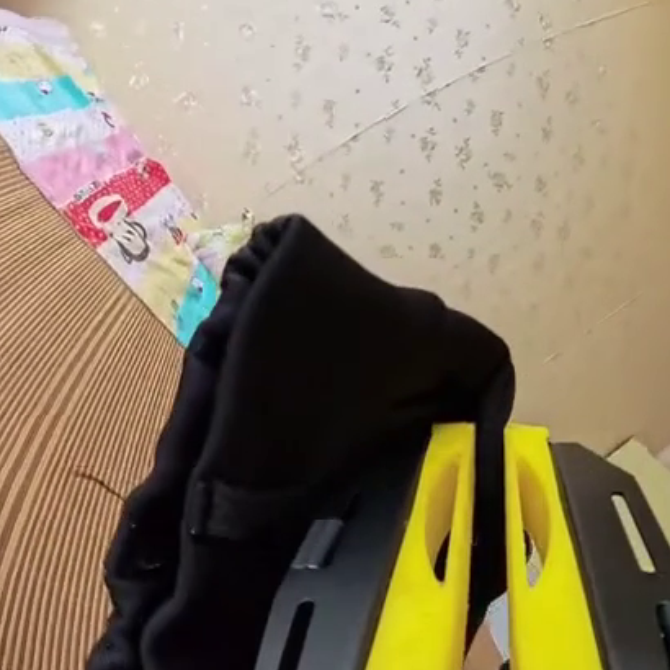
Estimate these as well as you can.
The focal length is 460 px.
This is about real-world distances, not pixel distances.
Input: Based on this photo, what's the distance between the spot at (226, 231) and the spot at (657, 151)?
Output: That's roughly 1870mm.
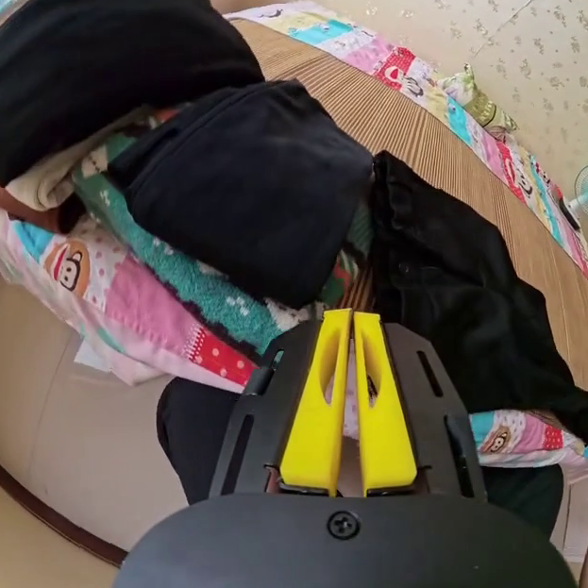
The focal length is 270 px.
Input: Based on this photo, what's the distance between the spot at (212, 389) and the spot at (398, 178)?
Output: That's roughly 480mm.
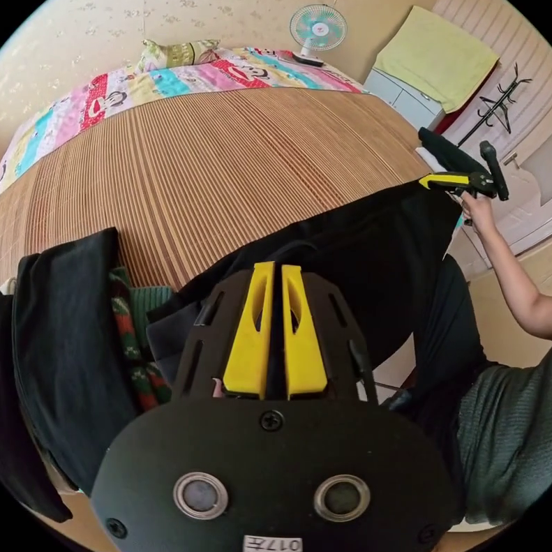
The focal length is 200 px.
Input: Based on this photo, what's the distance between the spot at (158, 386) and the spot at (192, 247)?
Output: That's roughly 229mm.
